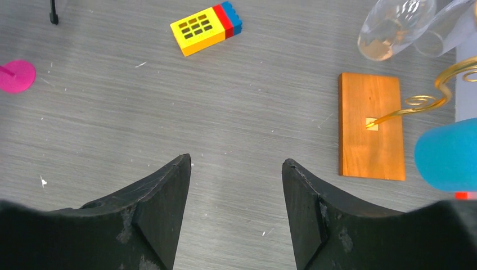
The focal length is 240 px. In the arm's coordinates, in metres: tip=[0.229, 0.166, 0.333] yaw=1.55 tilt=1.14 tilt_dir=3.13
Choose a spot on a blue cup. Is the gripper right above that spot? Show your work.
Blue cup: pixel (446, 145)
Going straight down, the gripper lands at: (238, 188)
Error right in the picture ≈ 0.224 m
Error up in the picture ≈ 0.036 m
Picture right, in the arm's axes = (cos(yaw), sin(yaw)) = (cos(1.55), sin(1.55)) = (0.021, 1.000)
Picture up, in the arm's axes = (-sin(yaw), cos(yaw)) = (-1.000, 0.021)
Move = error right × picture right + error up × picture up = 0.224 × (0.021, 1.000) + 0.036 × (-1.000, 0.021) = (-0.031, 0.225) m
Target = tip + move = (0.229, 0.166) + (-0.031, 0.225) = (0.198, 0.391) m
Length of the move = √((-0.031)² + 0.225²) = 0.227 m
Lined up (within 0.02 m)? 0.227 ≥ 0.02, so no
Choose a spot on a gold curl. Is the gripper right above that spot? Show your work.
Gold curl: pixel (442, 88)
Going straight down, the gripper lands at: (238, 188)
Error right in the picture ≈ 0.266 m
Error up in the picture ≈ 0.120 m
Picture right, in the arm's axes = (cos(yaw), sin(yaw)) = (cos(1.55), sin(1.55)) = (0.021, 1.000)
Picture up, in the arm's axes = (-sin(yaw), cos(yaw)) = (-1.000, 0.021)
Move = error right × picture right + error up × picture up = 0.266 × (0.021, 1.000) + 0.120 × (-1.000, 0.021) = (-0.114, 0.269) m
Target = tip + move = (0.229, 0.166) + (-0.114, 0.269) = (0.115, 0.435) m
Length of the move = √((-0.114)² + 0.269²) = 0.292 m
Lined up (within 0.02 m)? 0.292 ≥ 0.02, so no
